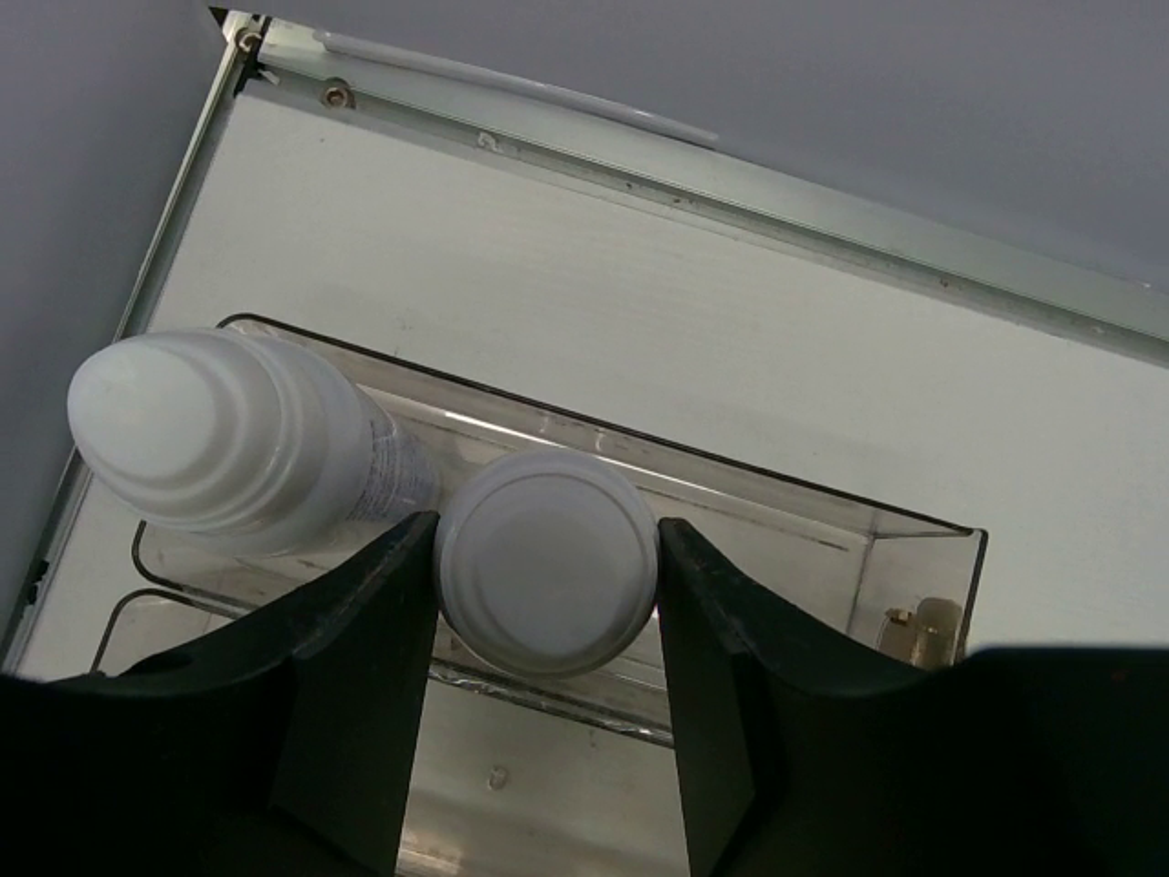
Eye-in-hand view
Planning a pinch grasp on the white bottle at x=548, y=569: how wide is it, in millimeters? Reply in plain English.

The white bottle at x=548, y=569 is approximately 40 millimeters in width.

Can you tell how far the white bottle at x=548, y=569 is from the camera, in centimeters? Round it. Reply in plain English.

Measured from the camera, the white bottle at x=548, y=569 is 12 centimeters away.

